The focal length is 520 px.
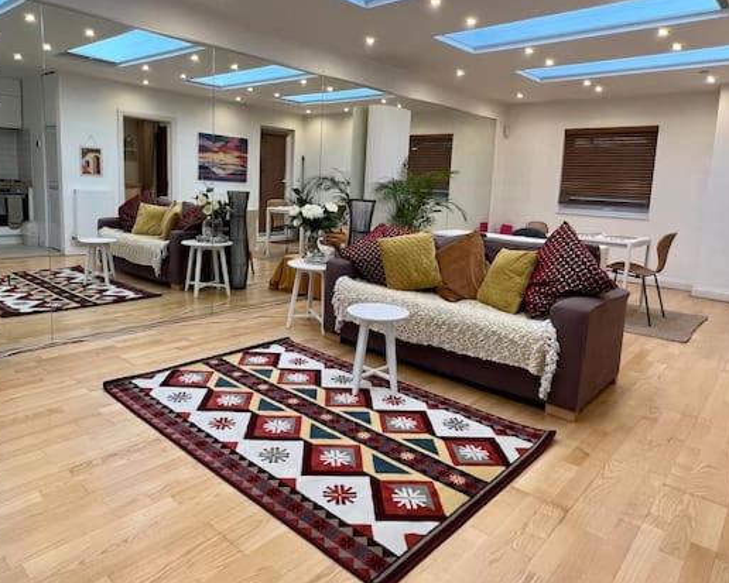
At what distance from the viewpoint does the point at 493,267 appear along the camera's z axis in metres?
3.49

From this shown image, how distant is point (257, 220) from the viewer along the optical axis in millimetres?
5258

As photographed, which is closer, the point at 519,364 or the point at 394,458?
the point at 394,458

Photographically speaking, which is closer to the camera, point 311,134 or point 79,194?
point 79,194

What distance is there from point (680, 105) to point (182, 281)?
22.9 feet

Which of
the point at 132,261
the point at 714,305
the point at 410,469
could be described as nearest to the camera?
the point at 410,469

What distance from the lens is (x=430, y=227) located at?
7595mm

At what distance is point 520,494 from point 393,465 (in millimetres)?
541

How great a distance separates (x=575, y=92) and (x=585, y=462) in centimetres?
633

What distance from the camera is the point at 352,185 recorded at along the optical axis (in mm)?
6213

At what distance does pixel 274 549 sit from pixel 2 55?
353 centimetres

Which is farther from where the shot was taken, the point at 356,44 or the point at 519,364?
the point at 356,44

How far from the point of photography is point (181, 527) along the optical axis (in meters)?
1.92

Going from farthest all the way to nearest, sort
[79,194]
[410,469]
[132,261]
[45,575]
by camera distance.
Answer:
[132,261] > [79,194] > [410,469] > [45,575]

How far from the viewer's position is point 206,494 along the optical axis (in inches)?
83.5

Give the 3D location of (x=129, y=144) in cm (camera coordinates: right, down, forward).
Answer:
(-200, -125, 410)

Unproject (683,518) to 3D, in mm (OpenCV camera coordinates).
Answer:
(1250, 893, 2302)

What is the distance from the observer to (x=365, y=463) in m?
2.43

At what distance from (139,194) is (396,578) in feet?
12.1

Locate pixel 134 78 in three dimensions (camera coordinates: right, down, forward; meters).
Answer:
(-1.96, -1.82, 4.07)

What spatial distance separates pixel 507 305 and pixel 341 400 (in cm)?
120

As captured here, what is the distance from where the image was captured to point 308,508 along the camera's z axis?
6.84 ft

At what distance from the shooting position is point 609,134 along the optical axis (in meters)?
7.91
